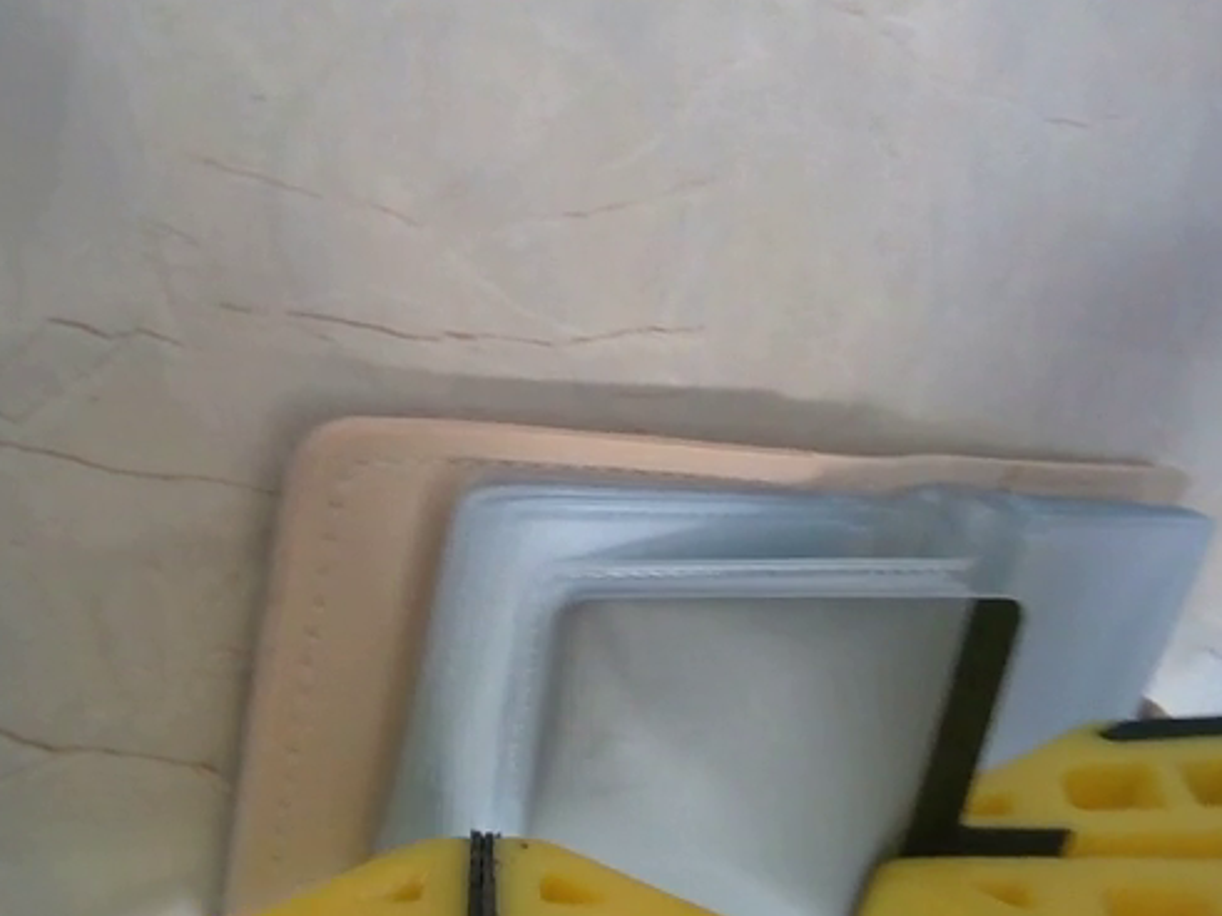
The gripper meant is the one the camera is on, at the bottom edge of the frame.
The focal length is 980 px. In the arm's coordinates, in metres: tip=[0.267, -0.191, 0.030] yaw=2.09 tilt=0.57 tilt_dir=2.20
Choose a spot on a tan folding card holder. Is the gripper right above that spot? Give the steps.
Tan folding card holder: at (372, 484)
Going straight down, the gripper lands at: (438, 842)
Offset right in the image ≈ -0.003 m
Offset up in the image ≈ 0.039 m
Image right, in the arm's axes = (cos(yaw), sin(yaw)) = (cos(2.09), sin(2.09)) = (-0.496, 0.868)
Image up, in the arm's axes = (-sin(yaw), cos(yaw)) = (-0.868, -0.496)
Move = offset right * image right + offset up * image up = -0.003 * (-0.496, 0.868) + 0.039 * (-0.868, -0.496) = (-0.032, -0.022) m
Target = tip + move = (0.267, -0.191) + (-0.032, -0.022) = (0.235, -0.213) m
Length of the move = sqrt((-0.032)^2 + (-0.022)^2) = 0.039 m
Lined up (within 0.02 m)? 0.039 >= 0.02, so no
